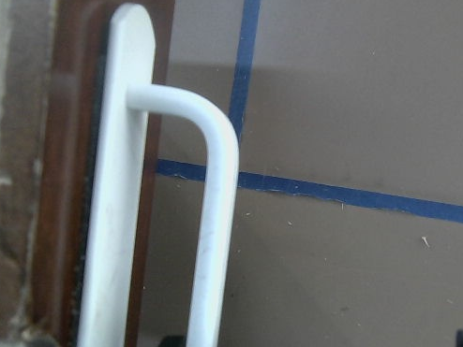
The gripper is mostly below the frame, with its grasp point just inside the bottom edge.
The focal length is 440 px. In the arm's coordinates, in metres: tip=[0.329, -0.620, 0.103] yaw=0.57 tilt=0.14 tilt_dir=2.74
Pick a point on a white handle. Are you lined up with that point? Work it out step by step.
White handle: pixel (216, 239)
Going straight down, the gripper lands at: (322, 284)
Gap right in the picture ≈ -0.025 m
Gap up in the picture ≈ 0.044 m
Picture right, in the arm's axes = (cos(yaw), sin(yaw)) = (cos(0.57), sin(0.57)) = (0.842, 0.540)
Picture up, in the arm's axes = (-sin(yaw), cos(yaw)) = (-0.540, 0.842)
Move = gap right × picture right + gap up × picture up = -0.025 × (0.842, 0.540) + 0.044 × (-0.540, 0.842) = (-0.045, 0.024) m
New position = tip + move = (0.329, -0.620) + (-0.045, 0.024) = (0.284, -0.596) m
Length of the move = √((-0.045)² + 0.024²) = 0.051 m
Lined up (within 0.02 m)? 0.051 ≥ 0.02, so no
